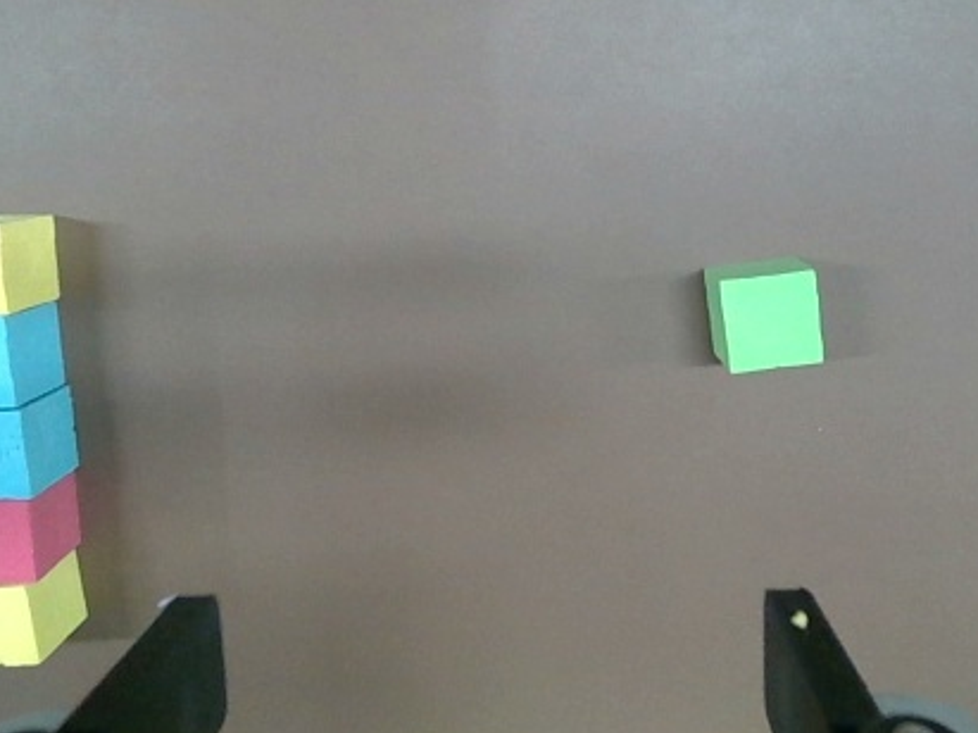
gripper tip distance to the green cube: 43 centimeters
